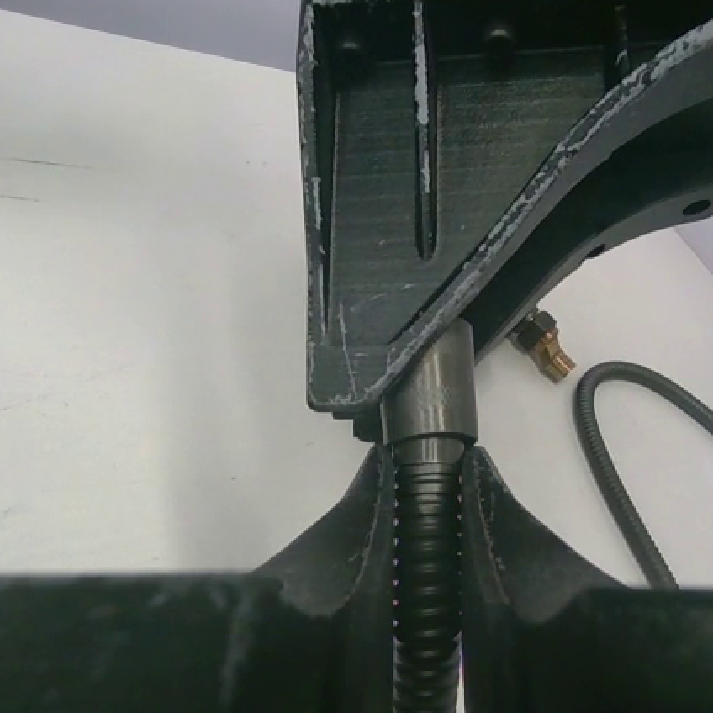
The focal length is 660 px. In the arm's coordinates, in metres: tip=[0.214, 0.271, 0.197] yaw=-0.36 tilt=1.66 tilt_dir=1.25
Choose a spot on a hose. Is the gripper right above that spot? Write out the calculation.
Hose: pixel (614, 370)
Spot straight below the gripper: (433, 464)
Gap right in the image: about 0.216 m
Gap up in the image: about 0.280 m
Image right, in the arm's axes = (cos(yaw), sin(yaw)) = (cos(-0.36), sin(-0.36)) = (0.936, -0.352)
Image up, in the arm's axes = (-sin(yaw), cos(yaw)) = (0.352, 0.936)
Move = gap right * image right + gap up * image up = 0.216 * (0.936, -0.352) + 0.280 * (0.352, 0.936) = (0.301, 0.186) m
Goal = tip + move = (0.214, 0.271) + (0.301, 0.186) = (0.515, 0.457) m
Length of the move = sqrt(0.301^2 + 0.186^2) = 0.354 m
Lined up (within 0.02 m)? 0.354 >= 0.02, so no
